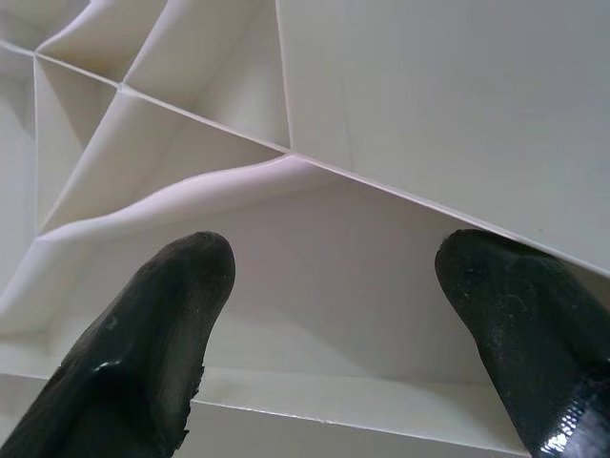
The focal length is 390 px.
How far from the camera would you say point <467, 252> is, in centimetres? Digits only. 8.5
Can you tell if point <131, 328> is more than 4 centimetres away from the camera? Yes.
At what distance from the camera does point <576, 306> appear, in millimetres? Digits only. 60
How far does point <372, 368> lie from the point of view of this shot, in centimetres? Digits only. 11.1
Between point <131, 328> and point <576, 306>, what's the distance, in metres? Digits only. 0.069
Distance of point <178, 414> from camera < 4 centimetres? No.
